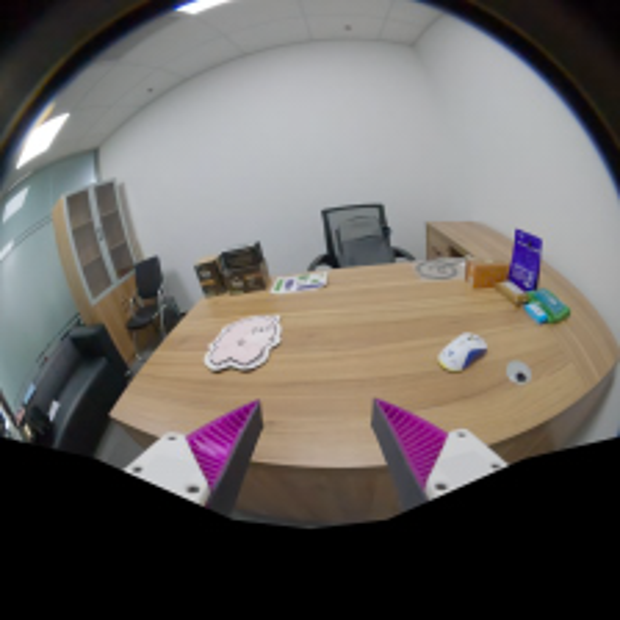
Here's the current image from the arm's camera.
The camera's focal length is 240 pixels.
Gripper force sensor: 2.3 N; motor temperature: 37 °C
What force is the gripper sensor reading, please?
The gripper force sensor is reading 2.3 N.
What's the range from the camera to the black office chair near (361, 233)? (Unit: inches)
The photo places the black office chair near (361, 233) at a depth of 55.2 in.
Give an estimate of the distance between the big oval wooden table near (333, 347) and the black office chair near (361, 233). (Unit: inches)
The big oval wooden table near (333, 347) and the black office chair near (361, 233) are 41.8 in apart.
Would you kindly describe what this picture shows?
A wide-angle view from a robot gripper shows an office with a wooden desk holding several small items, with chairs, a cabinet and a dark sofa around it.
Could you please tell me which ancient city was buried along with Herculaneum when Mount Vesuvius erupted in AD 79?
Pompeii
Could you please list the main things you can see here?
Desk, chairs, mouse, cabinet, sofa, boxes, gripper fingers
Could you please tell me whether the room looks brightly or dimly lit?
The room looks brightly lit.
